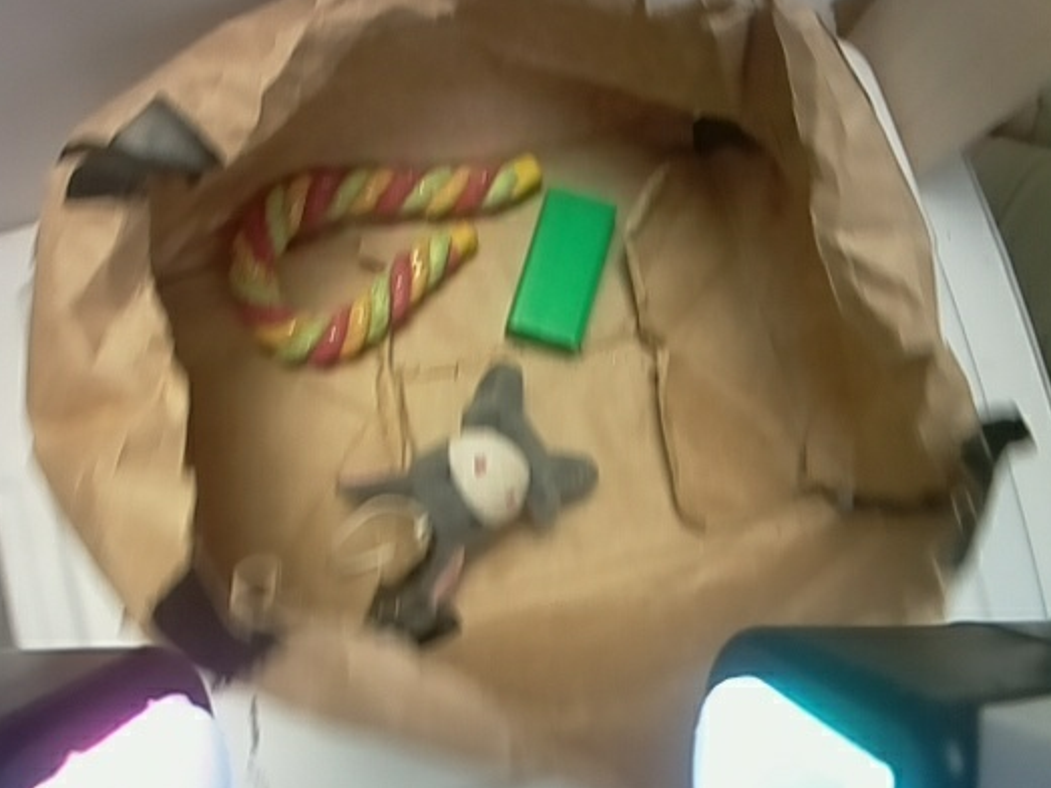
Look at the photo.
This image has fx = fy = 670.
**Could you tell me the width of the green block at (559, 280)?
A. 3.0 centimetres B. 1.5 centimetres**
A. 3.0 centimetres

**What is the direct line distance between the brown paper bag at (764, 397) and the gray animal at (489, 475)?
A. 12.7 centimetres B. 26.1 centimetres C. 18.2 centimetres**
A. 12.7 centimetres

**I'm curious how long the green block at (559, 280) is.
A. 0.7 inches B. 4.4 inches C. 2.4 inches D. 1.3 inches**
C. 2.4 inches

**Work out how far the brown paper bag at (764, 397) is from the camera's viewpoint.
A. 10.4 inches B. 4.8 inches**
A. 10.4 inches

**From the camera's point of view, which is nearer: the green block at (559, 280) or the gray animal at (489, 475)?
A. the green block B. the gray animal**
B. the gray animal

